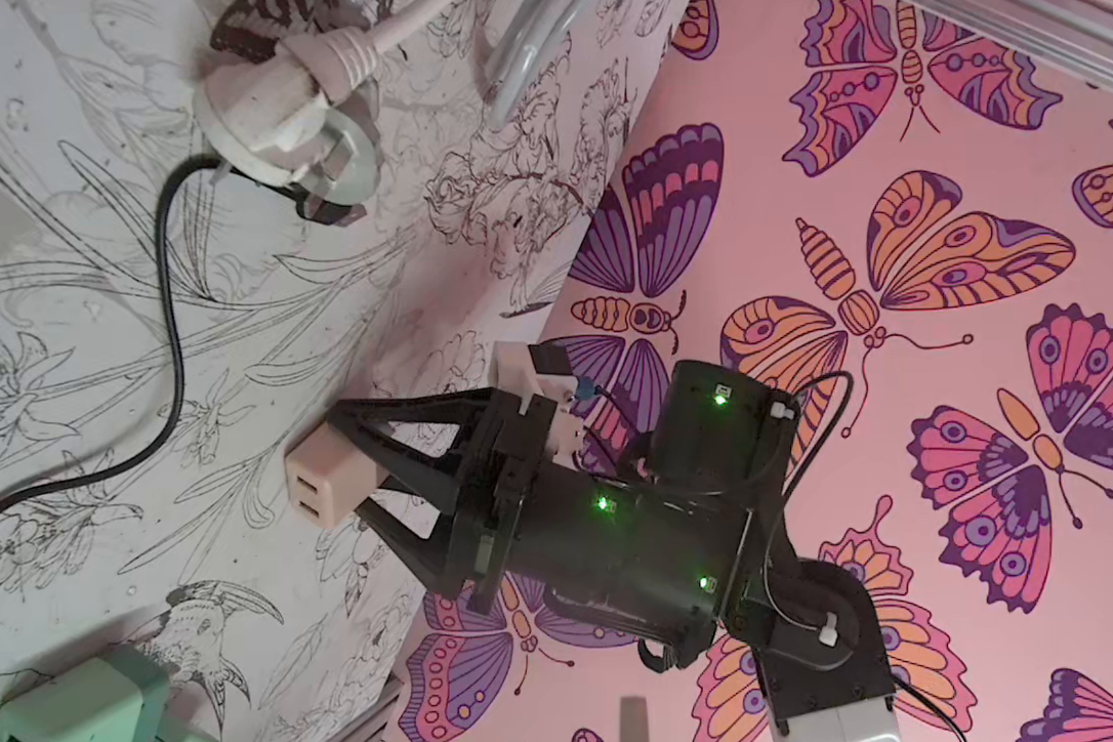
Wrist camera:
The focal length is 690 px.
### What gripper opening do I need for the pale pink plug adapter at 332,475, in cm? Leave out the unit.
3.8

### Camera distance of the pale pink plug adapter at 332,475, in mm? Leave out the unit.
320

